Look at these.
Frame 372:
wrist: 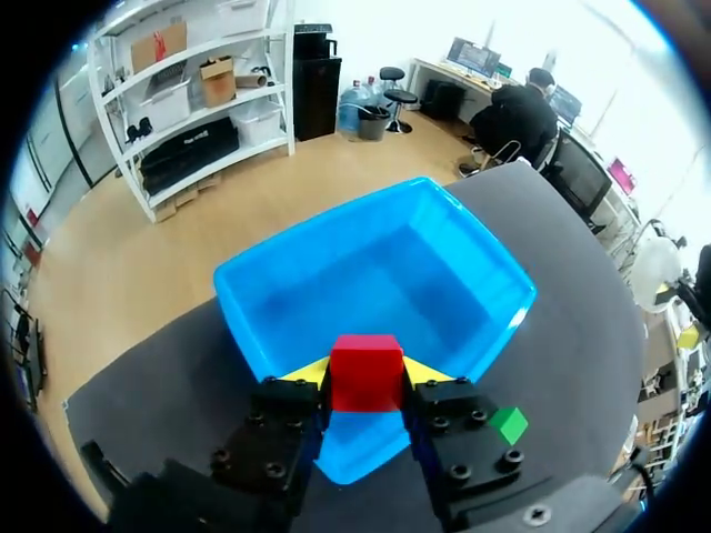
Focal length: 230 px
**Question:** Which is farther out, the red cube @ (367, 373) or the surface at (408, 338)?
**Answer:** the surface at (408, 338)

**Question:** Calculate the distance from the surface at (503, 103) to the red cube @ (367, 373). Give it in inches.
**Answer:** around 70 inches

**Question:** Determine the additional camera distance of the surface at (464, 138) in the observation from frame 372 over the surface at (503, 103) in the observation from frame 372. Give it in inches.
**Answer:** around 38 inches

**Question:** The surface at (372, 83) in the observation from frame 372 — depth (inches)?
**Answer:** around 61 inches

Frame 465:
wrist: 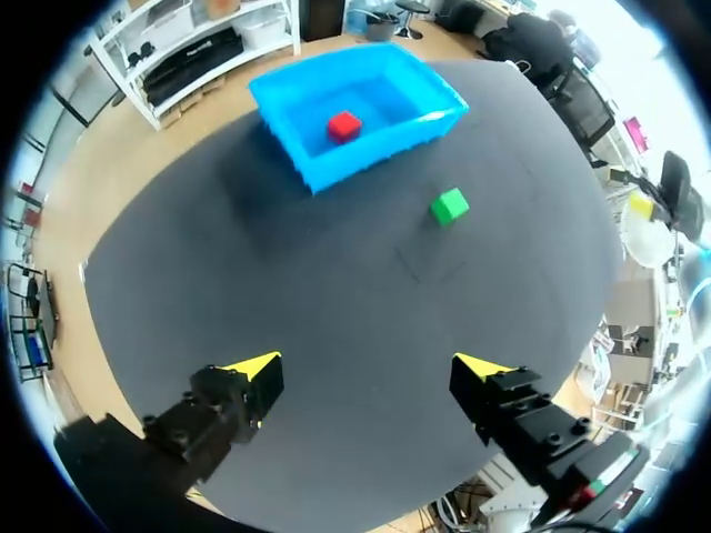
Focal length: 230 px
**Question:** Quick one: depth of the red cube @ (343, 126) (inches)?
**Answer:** around 9 inches

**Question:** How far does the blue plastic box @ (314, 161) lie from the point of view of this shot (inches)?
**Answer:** around 7 inches

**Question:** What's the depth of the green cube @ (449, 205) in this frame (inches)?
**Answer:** around 10 inches

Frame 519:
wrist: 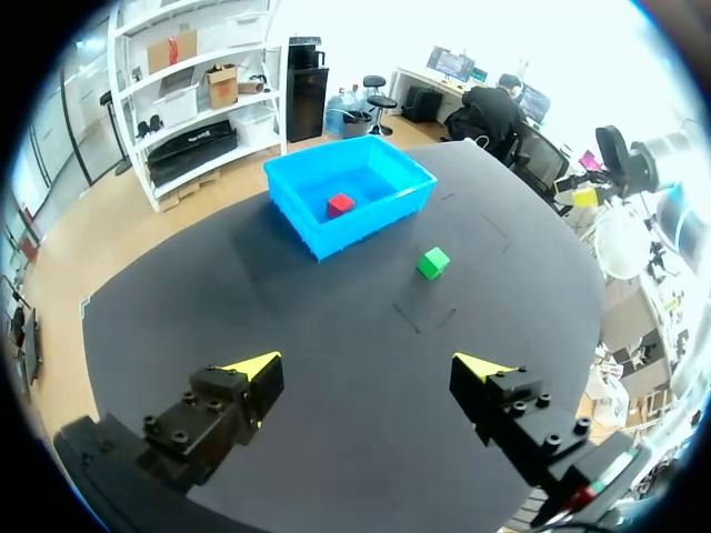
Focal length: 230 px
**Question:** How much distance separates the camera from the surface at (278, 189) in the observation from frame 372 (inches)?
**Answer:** around 50 inches

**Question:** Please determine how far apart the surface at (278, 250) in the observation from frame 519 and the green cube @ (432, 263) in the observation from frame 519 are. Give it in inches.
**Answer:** around 8 inches

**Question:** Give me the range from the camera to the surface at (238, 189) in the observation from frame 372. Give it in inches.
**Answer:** around 49 inches

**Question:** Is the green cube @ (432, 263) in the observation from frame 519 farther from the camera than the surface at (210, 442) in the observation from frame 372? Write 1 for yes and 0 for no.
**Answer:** 1

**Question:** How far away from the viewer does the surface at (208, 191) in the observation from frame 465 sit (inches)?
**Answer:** around 9 inches

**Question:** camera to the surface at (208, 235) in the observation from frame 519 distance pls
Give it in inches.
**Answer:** around 12 inches

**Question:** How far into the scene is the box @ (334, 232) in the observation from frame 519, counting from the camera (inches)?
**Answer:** around 11 inches

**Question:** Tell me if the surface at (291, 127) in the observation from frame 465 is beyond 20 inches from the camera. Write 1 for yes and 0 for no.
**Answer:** 0

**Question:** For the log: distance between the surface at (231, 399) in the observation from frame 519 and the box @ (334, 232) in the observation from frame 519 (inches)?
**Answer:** around 9 inches

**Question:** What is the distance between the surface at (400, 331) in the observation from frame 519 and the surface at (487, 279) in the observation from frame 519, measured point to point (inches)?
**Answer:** around 7 inches

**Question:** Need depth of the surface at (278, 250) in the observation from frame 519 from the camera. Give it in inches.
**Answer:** around 12 inches

